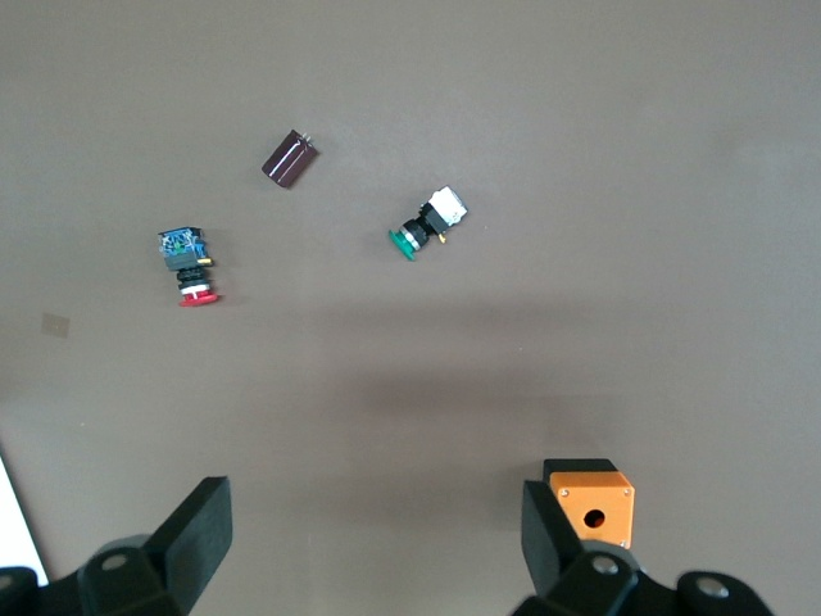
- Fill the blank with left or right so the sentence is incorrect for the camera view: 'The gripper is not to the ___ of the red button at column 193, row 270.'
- right
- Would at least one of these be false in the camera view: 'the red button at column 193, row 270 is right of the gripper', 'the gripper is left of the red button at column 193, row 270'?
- yes
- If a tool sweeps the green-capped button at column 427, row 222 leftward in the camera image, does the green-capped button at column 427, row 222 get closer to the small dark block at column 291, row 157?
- yes
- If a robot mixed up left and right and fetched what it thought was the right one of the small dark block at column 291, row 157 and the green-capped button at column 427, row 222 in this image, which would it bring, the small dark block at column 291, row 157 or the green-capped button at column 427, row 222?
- the small dark block
